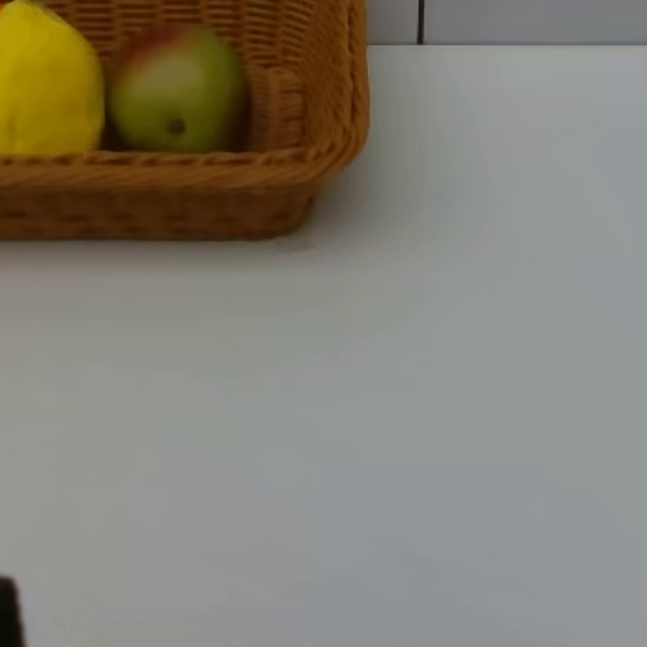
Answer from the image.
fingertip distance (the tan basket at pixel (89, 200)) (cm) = 44.5
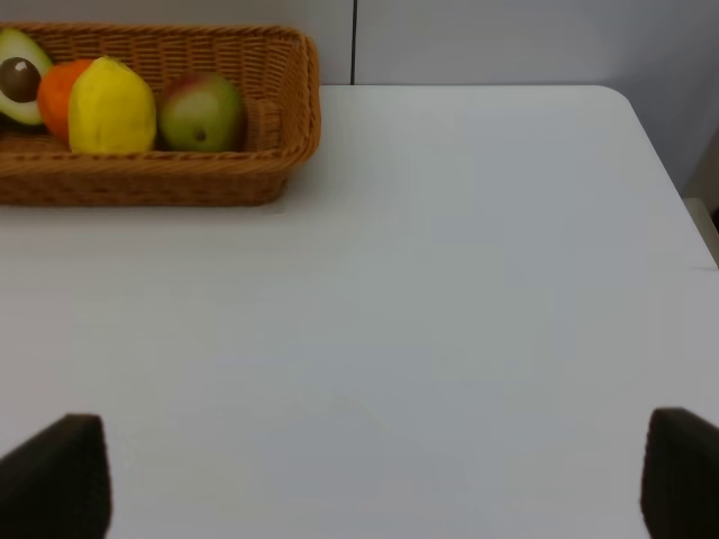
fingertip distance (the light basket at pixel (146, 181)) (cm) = 44.6
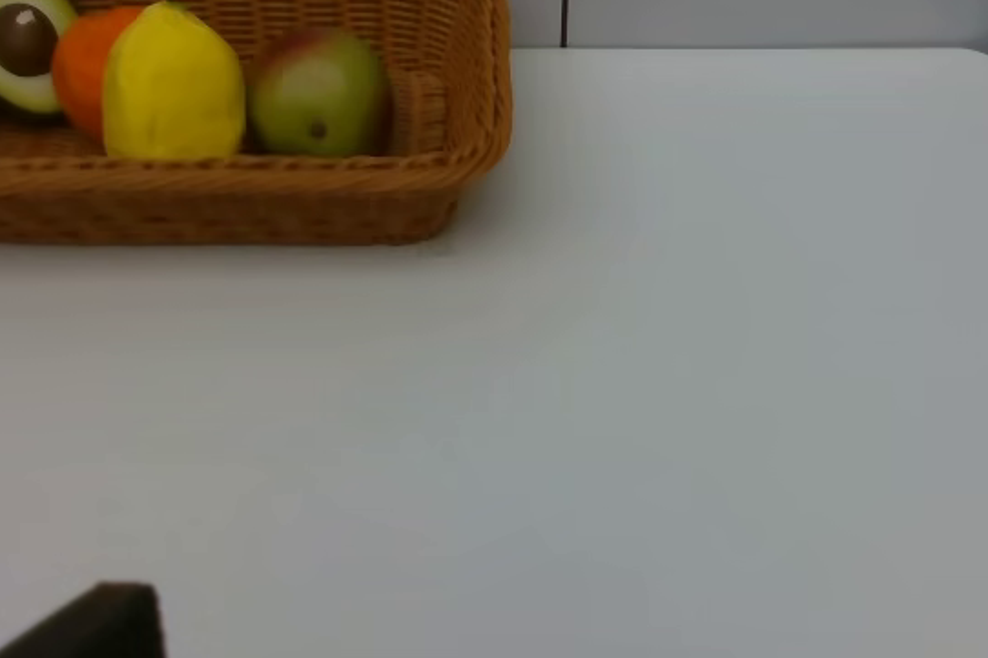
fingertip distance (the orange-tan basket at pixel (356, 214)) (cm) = 43.7
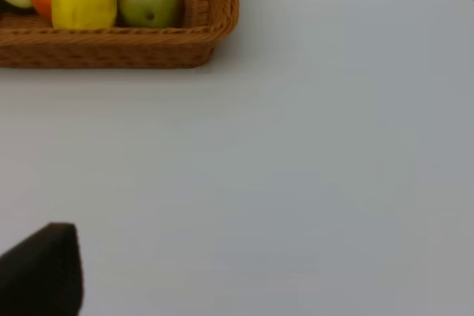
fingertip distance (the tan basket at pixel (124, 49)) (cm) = 44.1
